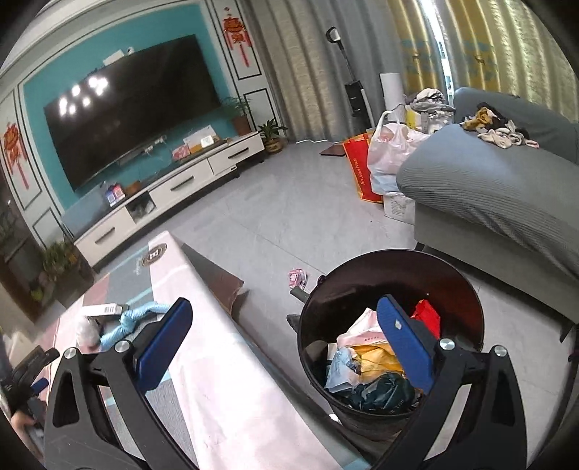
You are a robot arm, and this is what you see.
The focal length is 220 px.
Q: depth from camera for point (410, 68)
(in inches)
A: I'd estimate 43.9 inches.
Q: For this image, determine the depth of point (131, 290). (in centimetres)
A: Roughly 39.4 centimetres.
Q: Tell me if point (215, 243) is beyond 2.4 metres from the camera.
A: no
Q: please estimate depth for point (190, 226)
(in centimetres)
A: I'd say 154.3 centimetres.
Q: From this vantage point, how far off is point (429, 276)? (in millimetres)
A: Roughly 268 millimetres.
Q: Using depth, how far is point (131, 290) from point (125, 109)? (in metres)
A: Somewhere around 1.963 metres.
